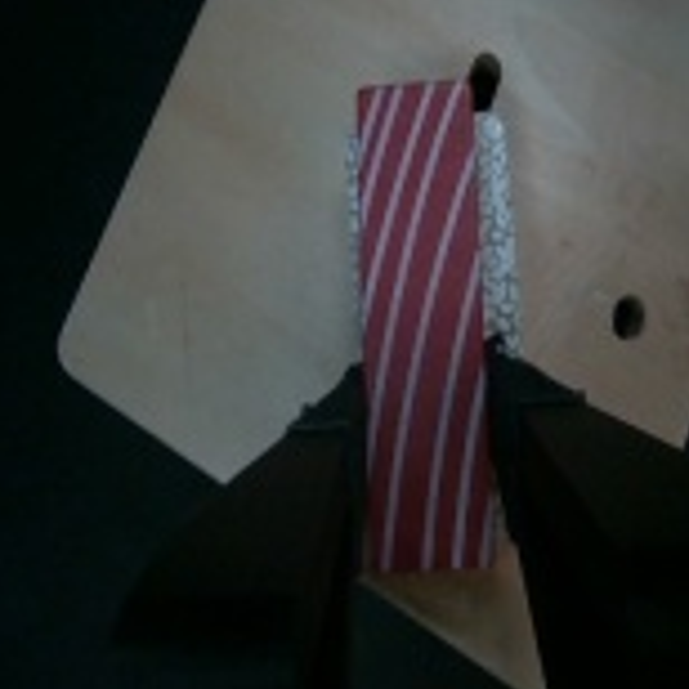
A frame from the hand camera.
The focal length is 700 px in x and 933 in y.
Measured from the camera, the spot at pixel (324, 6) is 18cm away.
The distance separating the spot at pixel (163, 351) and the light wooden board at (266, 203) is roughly 4cm.
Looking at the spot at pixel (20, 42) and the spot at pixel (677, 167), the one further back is the spot at pixel (20, 42).
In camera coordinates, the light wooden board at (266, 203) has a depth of 18cm.
